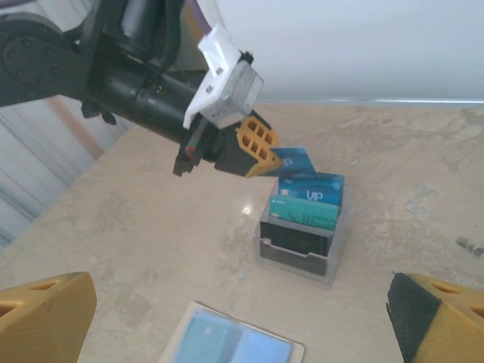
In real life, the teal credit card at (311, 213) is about 9.0 centimetres long.
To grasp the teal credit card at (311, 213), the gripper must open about 3.2 centimetres.
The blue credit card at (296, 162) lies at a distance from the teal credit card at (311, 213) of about 8.9 centimetres.
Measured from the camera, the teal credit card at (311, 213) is 38.3 centimetres away.
